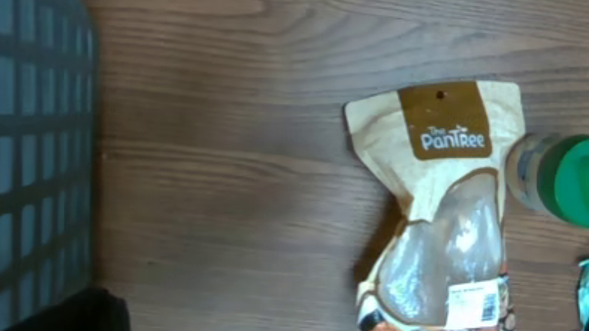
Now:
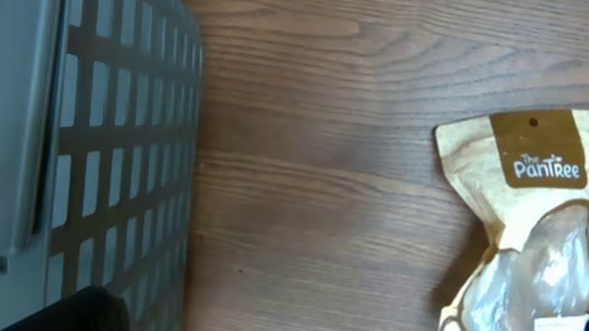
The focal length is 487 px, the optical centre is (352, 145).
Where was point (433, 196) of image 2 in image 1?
[347, 173]
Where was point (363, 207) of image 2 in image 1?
[276, 189]
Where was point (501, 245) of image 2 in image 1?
[412, 217]
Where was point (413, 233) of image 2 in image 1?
[329, 211]
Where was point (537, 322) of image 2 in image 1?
[451, 289]
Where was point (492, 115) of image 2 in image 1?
[401, 90]
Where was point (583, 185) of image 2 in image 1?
[488, 154]
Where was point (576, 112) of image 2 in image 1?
[480, 83]
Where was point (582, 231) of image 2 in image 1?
[490, 199]
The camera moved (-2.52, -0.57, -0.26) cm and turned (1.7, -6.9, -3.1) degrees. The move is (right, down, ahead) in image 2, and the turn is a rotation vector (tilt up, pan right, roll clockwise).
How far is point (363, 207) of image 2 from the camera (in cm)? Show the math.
Same point in image 1: (276, 189)
Lens distortion: small
Corrected for the turn = (276, 189) rotated by (-1.7, 6.9, 3.1) degrees = (332, 200)
Disparity in x = 332 − 363 = -31 px
Pixels from centre = 332 − 352 = -20 px
Depth = (focal length × move right − pixels from centre × move ahead) / disparity = (487 × (-2.52) − (-20) × (-0.26)) / (-31) = (-1227.24 − 5.2) / (-31) = -1232.44 / (-31) = 39.8 cm
